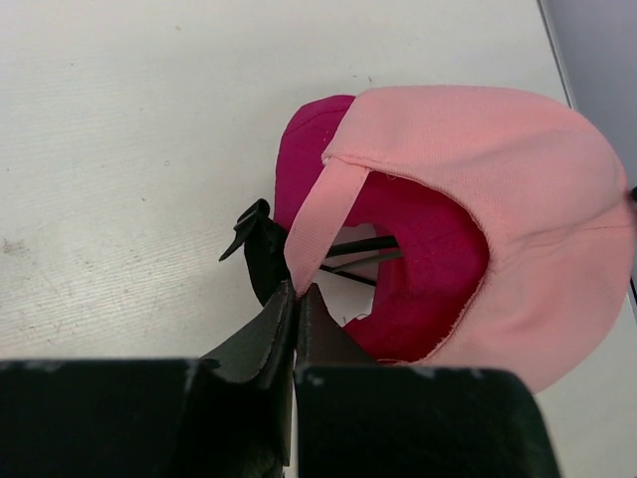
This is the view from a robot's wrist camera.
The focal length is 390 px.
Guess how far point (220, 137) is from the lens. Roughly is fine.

Its depth is about 37 cm.

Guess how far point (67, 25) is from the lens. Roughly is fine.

Its depth is about 34 cm.

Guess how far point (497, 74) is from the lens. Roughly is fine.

Its depth is about 46 cm.

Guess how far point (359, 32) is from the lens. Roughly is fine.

Its depth is about 42 cm.

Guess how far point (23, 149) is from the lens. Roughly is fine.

Its depth is about 32 cm.

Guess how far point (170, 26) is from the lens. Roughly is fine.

Its depth is about 36 cm.

